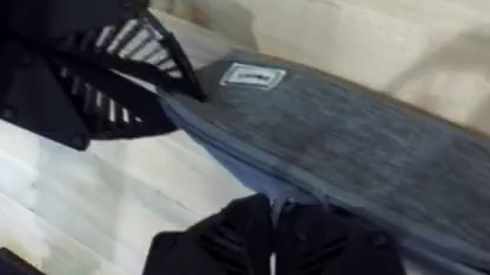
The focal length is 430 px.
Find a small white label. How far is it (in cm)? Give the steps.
Location: (255, 76)
Opposite edges: (225, 73), (282, 79)
Apparent size = sqrt((282 - 225)^2 + (79 - 73)^2) = 57 px
Physical size ≈ 3.6 cm
Depth = focal length * physical size / apparent size = 430 * 3.6 / 57 = 27.2 cm
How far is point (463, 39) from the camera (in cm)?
25.0
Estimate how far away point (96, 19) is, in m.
0.207
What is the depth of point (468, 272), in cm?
19.1
